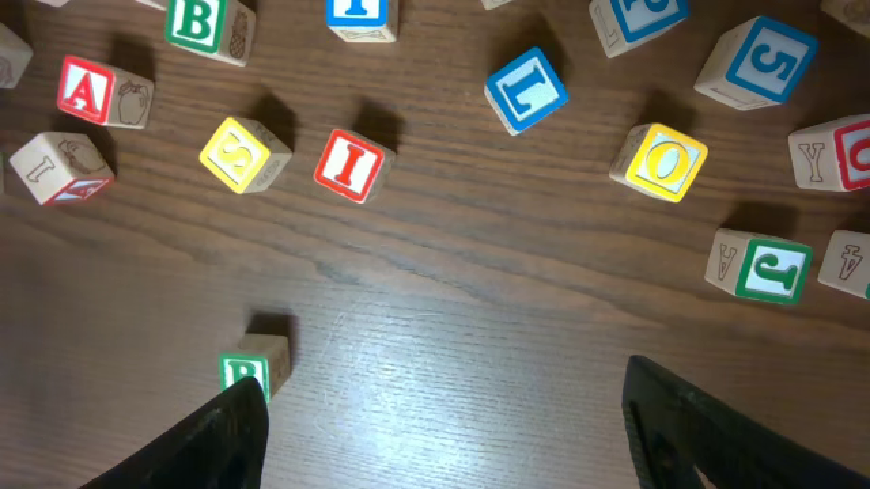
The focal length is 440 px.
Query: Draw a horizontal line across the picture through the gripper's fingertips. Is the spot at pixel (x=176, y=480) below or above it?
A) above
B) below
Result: B
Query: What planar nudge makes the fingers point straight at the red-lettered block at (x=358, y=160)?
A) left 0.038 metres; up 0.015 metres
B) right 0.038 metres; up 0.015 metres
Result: A
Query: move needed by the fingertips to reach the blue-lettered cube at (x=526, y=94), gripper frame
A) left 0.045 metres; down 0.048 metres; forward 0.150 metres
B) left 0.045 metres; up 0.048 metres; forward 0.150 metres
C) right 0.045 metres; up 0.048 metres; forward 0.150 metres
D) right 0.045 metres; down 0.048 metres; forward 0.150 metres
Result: C
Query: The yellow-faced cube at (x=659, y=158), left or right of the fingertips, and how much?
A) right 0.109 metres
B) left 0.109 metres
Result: A
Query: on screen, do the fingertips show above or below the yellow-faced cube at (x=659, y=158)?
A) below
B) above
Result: A
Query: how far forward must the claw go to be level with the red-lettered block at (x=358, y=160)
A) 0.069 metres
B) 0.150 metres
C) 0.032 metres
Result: B
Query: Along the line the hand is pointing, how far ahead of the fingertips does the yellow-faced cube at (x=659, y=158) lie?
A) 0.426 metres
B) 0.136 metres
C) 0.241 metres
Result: B
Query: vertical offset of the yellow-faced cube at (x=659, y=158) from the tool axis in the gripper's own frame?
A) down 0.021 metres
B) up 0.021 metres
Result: B
